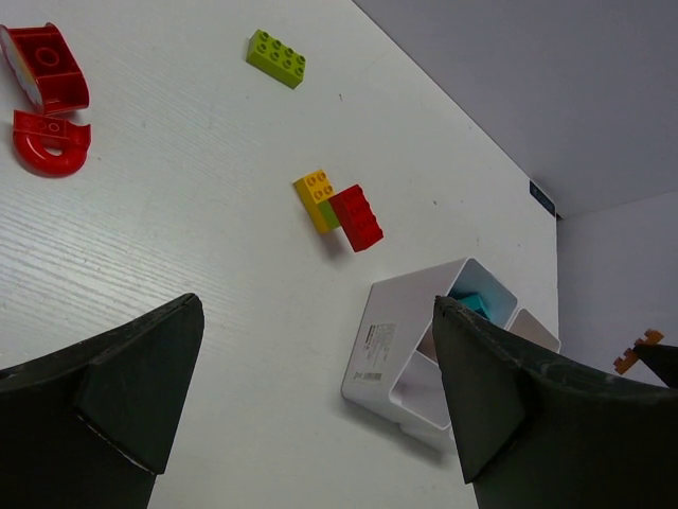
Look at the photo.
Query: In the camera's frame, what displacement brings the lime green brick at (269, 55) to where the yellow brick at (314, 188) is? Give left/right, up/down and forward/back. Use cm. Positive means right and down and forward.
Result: (+4.8, +14.4, +0.1)
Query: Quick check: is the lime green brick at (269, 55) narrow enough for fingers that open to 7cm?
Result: yes
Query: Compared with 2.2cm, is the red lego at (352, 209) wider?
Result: yes
